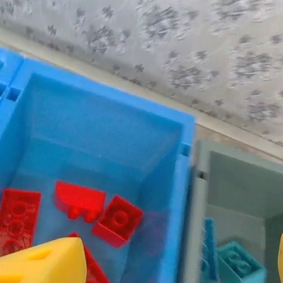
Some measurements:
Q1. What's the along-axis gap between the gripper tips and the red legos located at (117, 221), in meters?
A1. Looks like 0.174 m.

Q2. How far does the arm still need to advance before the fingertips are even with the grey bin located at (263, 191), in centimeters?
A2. 21.3 cm in the pointing direction.

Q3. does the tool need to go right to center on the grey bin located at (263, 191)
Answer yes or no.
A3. yes

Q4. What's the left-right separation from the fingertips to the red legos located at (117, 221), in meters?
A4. 0.056 m to the left to line up with the red legos located at (117, 221).

